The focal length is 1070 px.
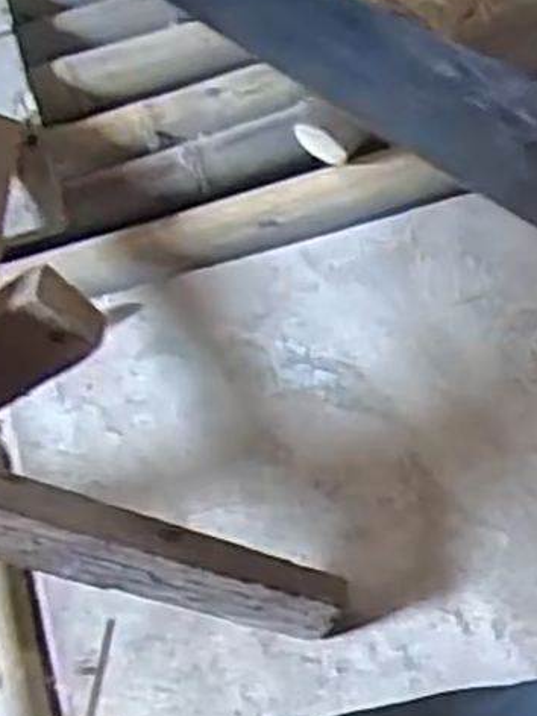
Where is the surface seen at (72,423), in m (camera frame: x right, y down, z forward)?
(-0.148, 0.051, 0.830)

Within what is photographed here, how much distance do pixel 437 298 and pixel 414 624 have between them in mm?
260

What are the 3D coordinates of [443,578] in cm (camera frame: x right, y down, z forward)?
(12.3, 15.5, 74.2)

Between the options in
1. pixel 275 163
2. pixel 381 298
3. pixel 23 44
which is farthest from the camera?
pixel 23 44

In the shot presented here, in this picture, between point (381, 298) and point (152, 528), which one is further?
point (381, 298)

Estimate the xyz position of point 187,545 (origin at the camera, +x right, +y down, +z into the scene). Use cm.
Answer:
(-5.0, 11.6, 66.7)

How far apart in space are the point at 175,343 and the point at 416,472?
21.8cm

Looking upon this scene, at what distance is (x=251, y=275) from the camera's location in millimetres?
869

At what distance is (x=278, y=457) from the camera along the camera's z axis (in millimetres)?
789

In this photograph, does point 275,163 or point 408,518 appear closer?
point 408,518

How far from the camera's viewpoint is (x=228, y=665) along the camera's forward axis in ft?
2.402

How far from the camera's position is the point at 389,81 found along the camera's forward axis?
46.4 cm

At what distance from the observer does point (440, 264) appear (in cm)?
85.4

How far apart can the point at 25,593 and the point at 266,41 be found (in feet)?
1.484

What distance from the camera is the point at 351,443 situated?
79.0 cm

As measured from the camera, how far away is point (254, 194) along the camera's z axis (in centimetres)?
91.2

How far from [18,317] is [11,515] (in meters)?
0.132

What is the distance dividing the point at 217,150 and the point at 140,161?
6.9 centimetres

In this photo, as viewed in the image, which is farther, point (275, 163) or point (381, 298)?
point (275, 163)

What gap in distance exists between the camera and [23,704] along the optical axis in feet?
2.383

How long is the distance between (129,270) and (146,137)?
0.134 metres

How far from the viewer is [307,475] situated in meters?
0.783

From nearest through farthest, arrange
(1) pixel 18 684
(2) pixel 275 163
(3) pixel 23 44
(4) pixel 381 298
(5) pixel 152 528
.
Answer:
(5) pixel 152 528, (1) pixel 18 684, (4) pixel 381 298, (2) pixel 275 163, (3) pixel 23 44
